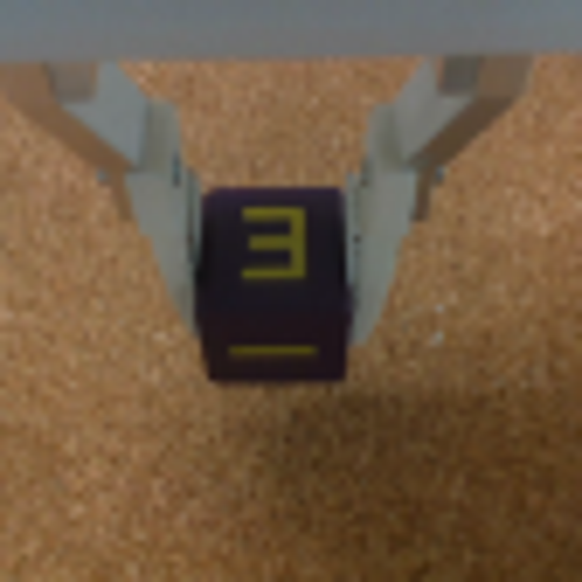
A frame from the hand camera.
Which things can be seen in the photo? A dark block with yellow markings is held between two grey gripper fingers above a brown surface.
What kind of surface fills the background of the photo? A brown, speckled cork-like surface
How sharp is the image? Blurry and low-resolution
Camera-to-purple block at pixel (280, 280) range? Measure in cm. ~17.5 centimeters
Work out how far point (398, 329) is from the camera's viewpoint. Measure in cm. ~26.3 centimeters
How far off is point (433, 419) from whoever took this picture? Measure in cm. ~24.2 centimeters
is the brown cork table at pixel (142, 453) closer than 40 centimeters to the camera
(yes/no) yes
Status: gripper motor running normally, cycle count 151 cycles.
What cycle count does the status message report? The status message reports a count of 151 cycles.
